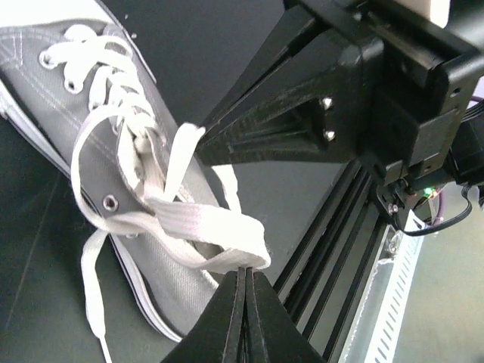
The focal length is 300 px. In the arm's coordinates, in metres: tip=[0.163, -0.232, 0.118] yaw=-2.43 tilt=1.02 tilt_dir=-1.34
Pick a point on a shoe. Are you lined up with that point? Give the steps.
Shoe: at (79, 94)
Going straight down, the gripper lands at: (156, 295)
Offset right in the picture ~ -0.057 m
Offset up in the picture ~ 0.091 m
Picture right, in the arm's axes = (cos(yaw), sin(yaw)) = (cos(-2.43), sin(-2.43)) = (-0.757, -0.653)
Picture up, in the arm's axes = (-sin(yaw), cos(yaw)) = (0.653, -0.757)
Move = offset right * picture right + offset up * picture up = -0.057 * (-0.757, -0.653) + 0.091 * (0.653, -0.757) = (0.103, -0.032) m
Target = tip + move = (0.163, -0.232) + (0.103, -0.032) = (0.266, -0.264) m
Distance to move = sqrt(0.103**2 + (-0.032)**2) = 0.108 m
Lined up (within 0.02 m)? 0.108 >= 0.02, so no
